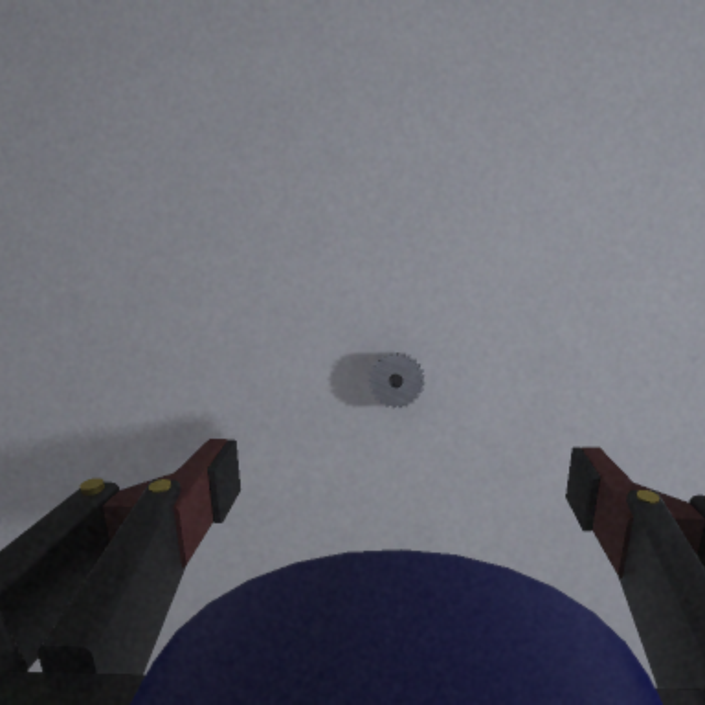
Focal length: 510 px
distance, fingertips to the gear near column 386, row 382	0.078 metres
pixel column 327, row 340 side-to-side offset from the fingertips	0.035 metres to the left
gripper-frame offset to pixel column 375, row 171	0.014 metres to the left, then 0.081 metres up, then 0.117 metres forward
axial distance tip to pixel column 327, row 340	0.097 metres
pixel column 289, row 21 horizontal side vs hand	Left
